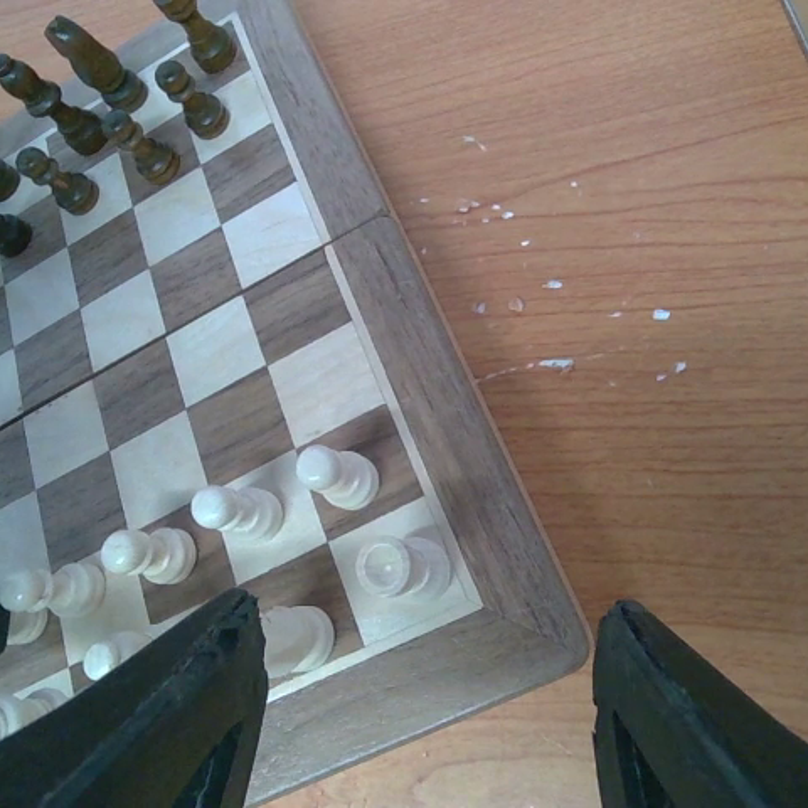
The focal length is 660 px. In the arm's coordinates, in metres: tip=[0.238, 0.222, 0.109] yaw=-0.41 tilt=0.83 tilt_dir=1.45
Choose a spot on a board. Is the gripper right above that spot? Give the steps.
Board: at (234, 315)
Going straight down, the gripper lands at: (528, 617)
Offset right in the picture ≈ -0.091 m
Offset up in the picture ≈ 0.094 m
Picture right, in the arm's axes = (cos(yaw), sin(yaw)) = (cos(-0.41), sin(-0.41)) = (0.917, -0.399)
Picture up, in the arm's axes = (-sin(yaw), cos(yaw)) = (0.399, 0.917)
Move = offset right × picture right + offset up × picture up = -0.091 × (0.917, -0.399) + 0.094 × (0.399, 0.917) = (-0.046, 0.123) m
Target = tip + move = (0.238, 0.222) + (-0.046, 0.123) = (0.192, 0.345) m
Distance to move = √((-0.046)² + 0.123²) = 0.131 m
Lined up (within 0.02 m)? 0.131 ≥ 0.02, so no
